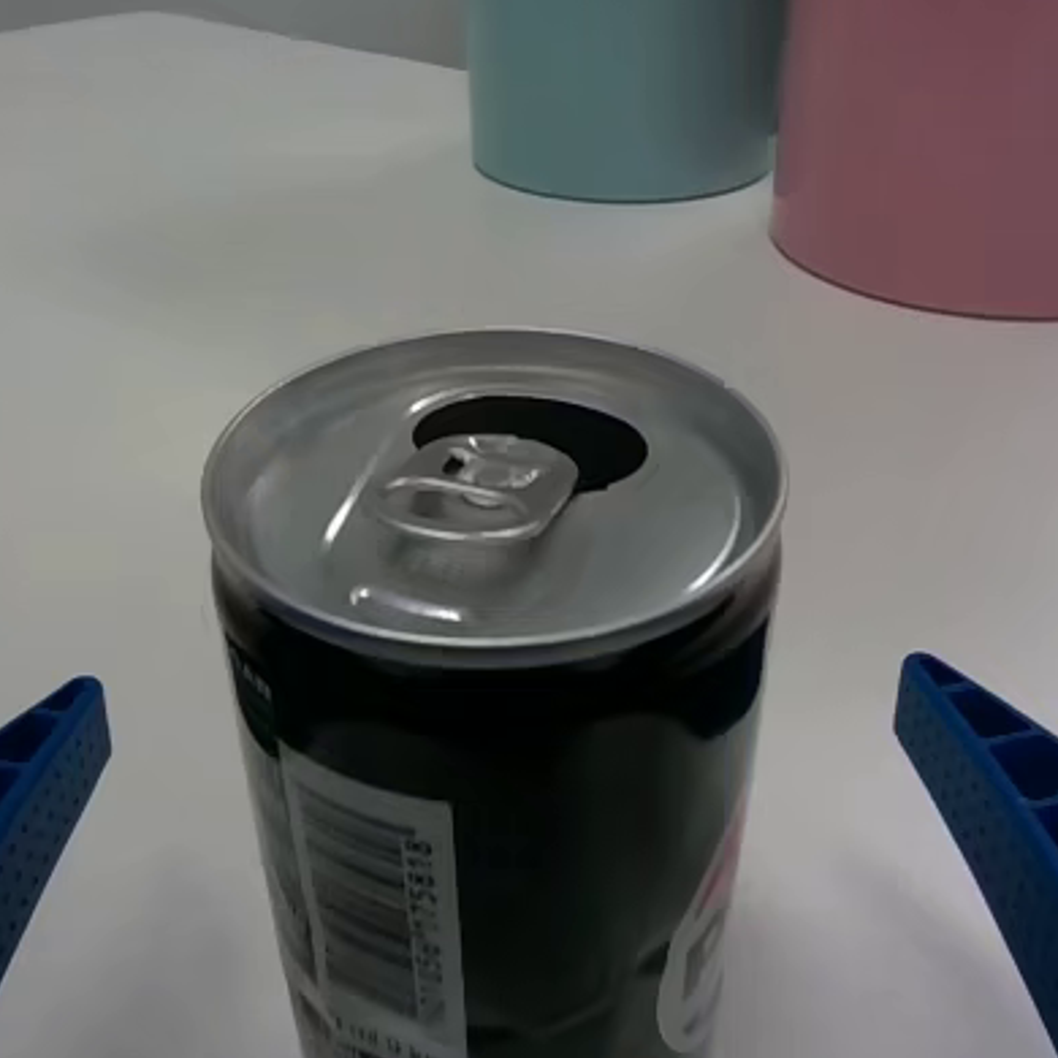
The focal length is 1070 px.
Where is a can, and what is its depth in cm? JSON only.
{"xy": [495, 679], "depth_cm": 7.8}
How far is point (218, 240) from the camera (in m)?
0.445
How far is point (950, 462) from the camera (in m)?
0.286
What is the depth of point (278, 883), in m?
0.104
